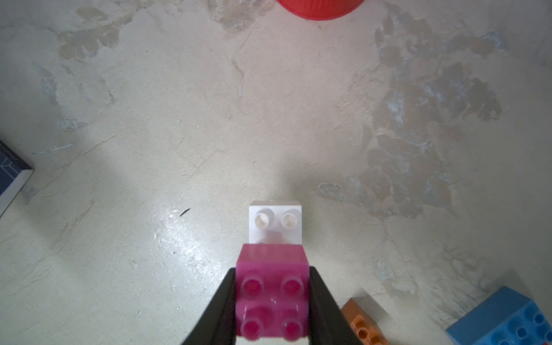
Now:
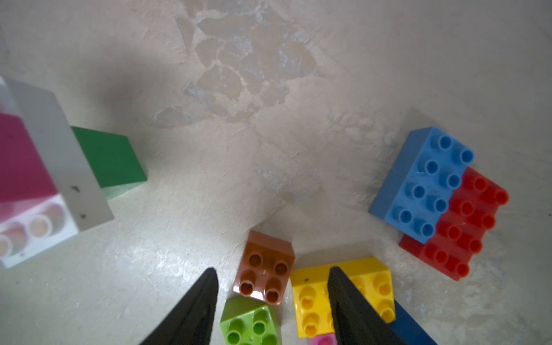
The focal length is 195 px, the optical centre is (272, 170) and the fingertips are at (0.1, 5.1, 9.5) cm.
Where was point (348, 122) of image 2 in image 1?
[457, 255]
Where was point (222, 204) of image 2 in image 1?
[338, 269]
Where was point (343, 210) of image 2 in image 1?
[426, 319]
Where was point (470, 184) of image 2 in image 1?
out of view
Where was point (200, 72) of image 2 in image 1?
[363, 169]
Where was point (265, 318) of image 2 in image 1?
out of view
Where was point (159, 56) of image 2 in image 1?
[340, 145]
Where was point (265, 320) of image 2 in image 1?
out of view
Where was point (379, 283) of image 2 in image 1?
out of view
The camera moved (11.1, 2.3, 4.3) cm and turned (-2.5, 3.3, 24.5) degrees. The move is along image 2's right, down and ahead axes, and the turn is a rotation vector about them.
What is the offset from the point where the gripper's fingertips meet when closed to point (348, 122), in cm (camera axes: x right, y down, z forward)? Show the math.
Same point in image 1: (457, 255)
Lens distortion: small
With the camera's turn undone = (457, 255) rotated by (2.5, -3.3, -24.5) degrees = (451, 165)
Disparity in x = 451 - 348 = 103 px
Pixels from centre = 451 - 272 = 179 px
Depth = (focal length * move right - pixels from centre * move ahead) / disparity = (195 * 11.1 - 179 * 4.3) / 103 = (2164.5 - 769.7) / 103 = 1394.8 / 103 = 13.5 cm
Right of the camera: about 5.2 cm
Down from the camera: about -3.1 cm
Offset = (right, down, depth) - fingertips = (5.2, -3.1, 13.5) - (0.1, 5.1, 9.5) = (5.1, -8.2, 4.0) cm
Would the fingertips close on that exact spot? no
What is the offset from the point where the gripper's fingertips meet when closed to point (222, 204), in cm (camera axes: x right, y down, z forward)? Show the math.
Same point in image 1: (338, 269)
Lens distortion: small
With the camera's turn undone = (338, 269) rotated by (2.5, -3.3, -24.5) degrees = (357, 224)
Disparity in x = 357 - 222 = 135 px
Pixels from centre = 357 - 272 = 85 px
Depth = (focal length * move right - pixels from centre * move ahead) / disparity = (195 * 11.1 - 85 * 4.3) / 135 = (2164.5 - 365.5) / 135 = 1799 / 135 = 13.3 cm
Right of the camera: about -3.5 cm
Down from the camera: about 2.1 cm
Offset = (right, down, depth) - fingertips = (-3.5, 2.1, 13.3) - (0.1, 5.1, 9.5) = (-3.6, -3.0, 3.8) cm
Would the fingertips close on that exact spot? no
